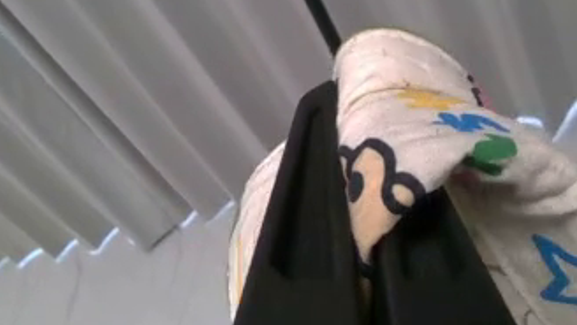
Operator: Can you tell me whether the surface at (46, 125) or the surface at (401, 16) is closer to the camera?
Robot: For the surface at (46, 125) versus the surface at (401, 16), closer to the camera is the surface at (401, 16).
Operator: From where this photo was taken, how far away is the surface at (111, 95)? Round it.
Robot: Along the camera's viewing axis, the surface at (111, 95) is 1.6 m out.
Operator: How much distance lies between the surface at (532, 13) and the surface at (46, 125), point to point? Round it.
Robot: A straight line from the surface at (532, 13) to the surface at (46, 125) would be 1.4 m long.
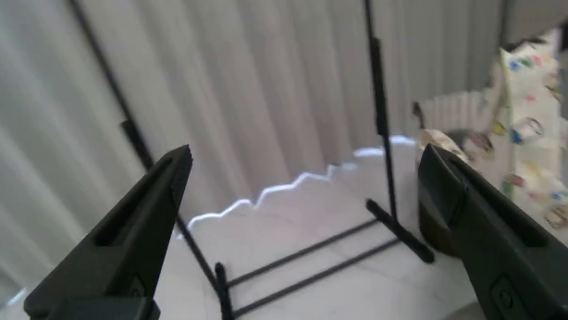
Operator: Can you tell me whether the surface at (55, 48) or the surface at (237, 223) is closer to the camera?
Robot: For the surface at (55, 48) versus the surface at (237, 223), closer to the camera is the surface at (55, 48).
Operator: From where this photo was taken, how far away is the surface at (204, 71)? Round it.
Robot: Along the camera's viewing axis, the surface at (204, 71) is 1.3 m out.
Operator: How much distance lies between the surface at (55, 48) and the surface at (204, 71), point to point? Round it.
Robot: A straight line from the surface at (55, 48) to the surface at (204, 71) would be 0.6 m long.
